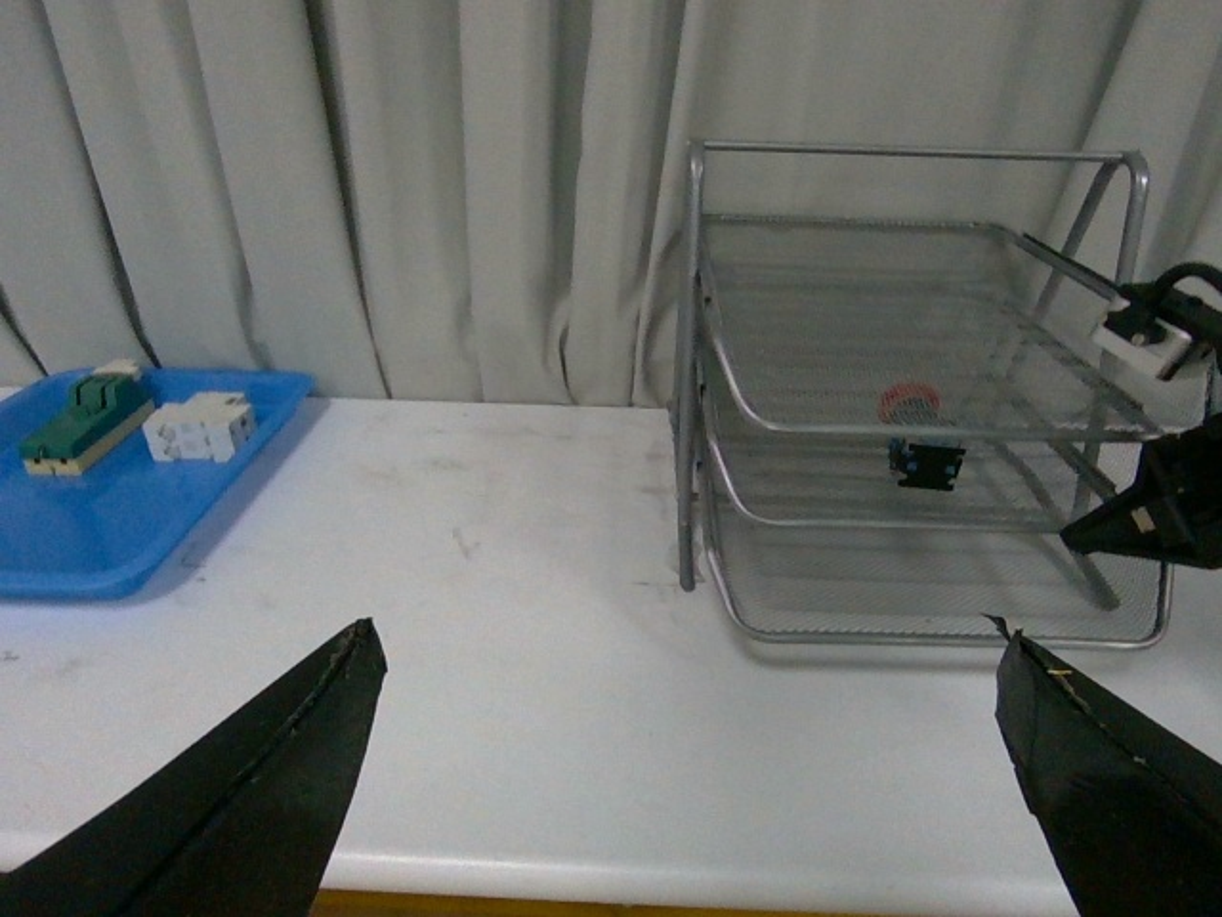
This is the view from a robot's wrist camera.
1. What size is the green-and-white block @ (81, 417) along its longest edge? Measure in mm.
125 mm
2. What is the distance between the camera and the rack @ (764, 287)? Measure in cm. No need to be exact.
66 cm
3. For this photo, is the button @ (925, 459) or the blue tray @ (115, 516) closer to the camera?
the button
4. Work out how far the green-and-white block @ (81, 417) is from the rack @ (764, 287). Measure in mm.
608 mm
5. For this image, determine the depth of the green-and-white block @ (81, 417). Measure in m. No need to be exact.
0.66 m
